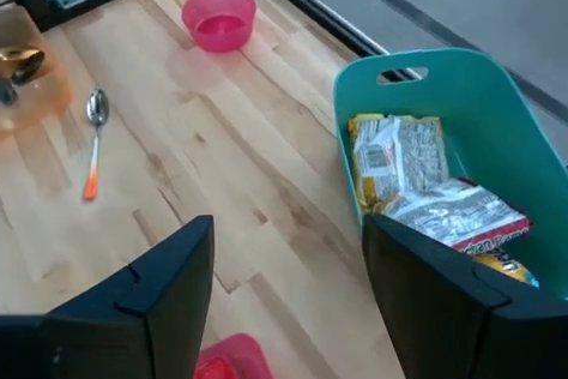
- How far away along the pointing direction is the teal basket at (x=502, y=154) from the gripper fingertips? Answer in a sentence.
- The teal basket lies ahead of the gripper tips, along the gripper axis, by 31.2 centimeters.
- Should the hand be moved left or right to match up with the teal basket? Answer in a sentence.
- Horizontally, the teal basket is offset from the gripper to the right.
